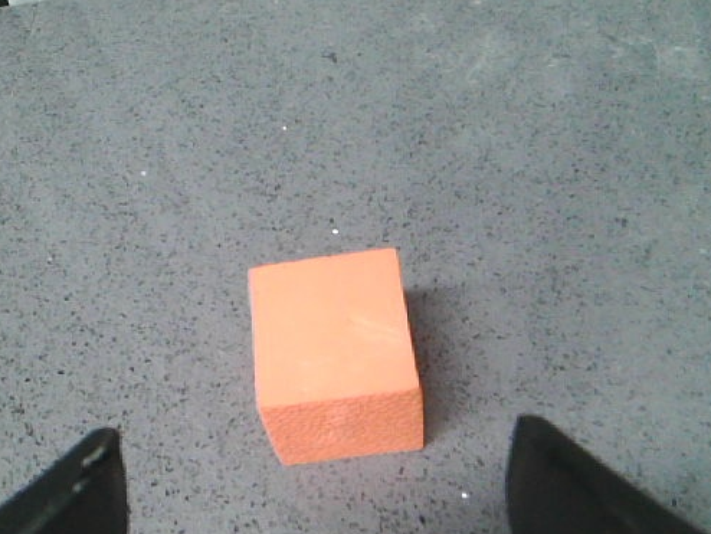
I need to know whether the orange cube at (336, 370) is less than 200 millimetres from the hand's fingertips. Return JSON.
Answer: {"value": true}
